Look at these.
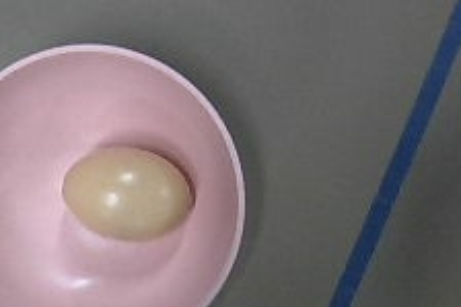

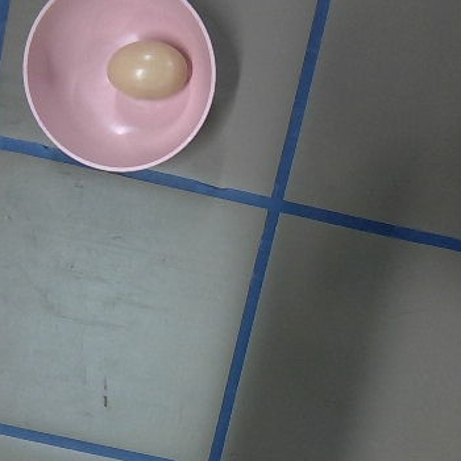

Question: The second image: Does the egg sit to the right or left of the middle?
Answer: left

